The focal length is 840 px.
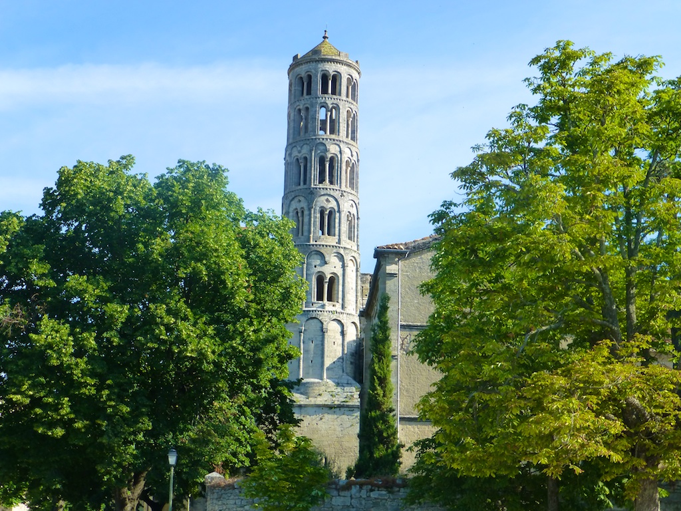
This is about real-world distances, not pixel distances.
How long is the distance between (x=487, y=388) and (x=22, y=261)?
46.7 ft

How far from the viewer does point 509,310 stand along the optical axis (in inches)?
700

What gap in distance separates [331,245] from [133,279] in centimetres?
3351

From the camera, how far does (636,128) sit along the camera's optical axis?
57.0 feet

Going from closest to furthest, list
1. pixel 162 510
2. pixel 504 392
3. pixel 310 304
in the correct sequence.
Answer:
pixel 504 392 → pixel 162 510 → pixel 310 304

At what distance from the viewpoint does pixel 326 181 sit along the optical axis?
198 feet

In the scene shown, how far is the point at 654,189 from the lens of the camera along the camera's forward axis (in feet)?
55.1

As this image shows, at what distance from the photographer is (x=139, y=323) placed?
23891 millimetres

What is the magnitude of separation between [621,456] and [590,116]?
7.08 m

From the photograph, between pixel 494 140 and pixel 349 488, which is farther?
pixel 349 488

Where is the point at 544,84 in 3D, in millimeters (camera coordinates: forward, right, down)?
(18484, 4507, -3772)

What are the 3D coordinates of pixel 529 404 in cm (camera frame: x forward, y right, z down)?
(1602, 362, 286)

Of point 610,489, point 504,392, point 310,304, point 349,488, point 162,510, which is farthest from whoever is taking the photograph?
point 310,304

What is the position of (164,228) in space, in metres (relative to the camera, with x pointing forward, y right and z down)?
(25.89, -5.45, -0.83)

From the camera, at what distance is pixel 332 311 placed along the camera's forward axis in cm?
5712

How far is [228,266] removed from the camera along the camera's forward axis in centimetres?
2469

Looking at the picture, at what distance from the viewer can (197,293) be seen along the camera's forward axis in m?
25.5

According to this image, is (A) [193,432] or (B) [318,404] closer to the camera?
(A) [193,432]

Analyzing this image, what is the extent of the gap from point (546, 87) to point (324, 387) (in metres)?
37.6

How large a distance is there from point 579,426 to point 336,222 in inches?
1768

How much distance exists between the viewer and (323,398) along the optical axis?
51969 millimetres

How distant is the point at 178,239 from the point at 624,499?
1409 cm

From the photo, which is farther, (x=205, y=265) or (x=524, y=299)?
(x=205, y=265)
